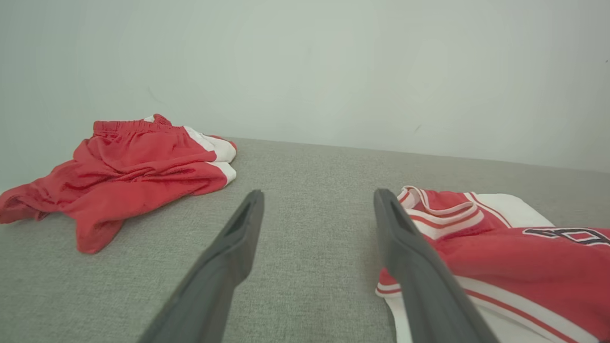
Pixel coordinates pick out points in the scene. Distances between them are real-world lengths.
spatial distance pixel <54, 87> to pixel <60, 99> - 2.4 cm.
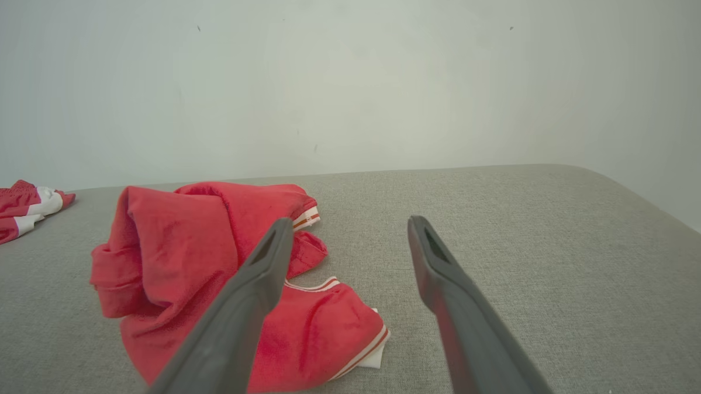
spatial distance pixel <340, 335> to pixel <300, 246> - 10.8 cm.
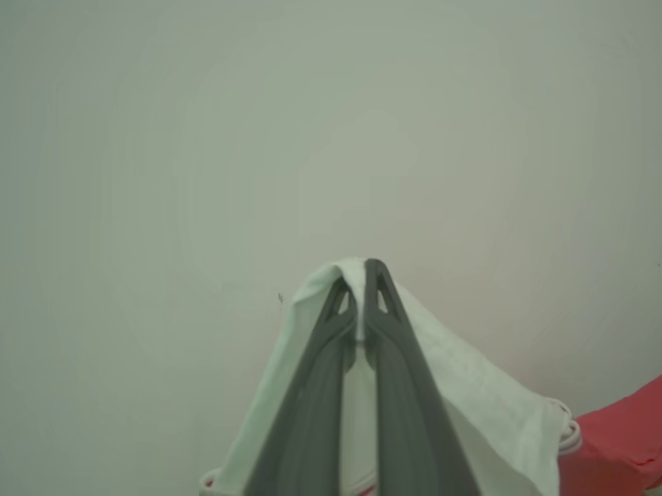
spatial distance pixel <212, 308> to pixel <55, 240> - 12.7 cm.
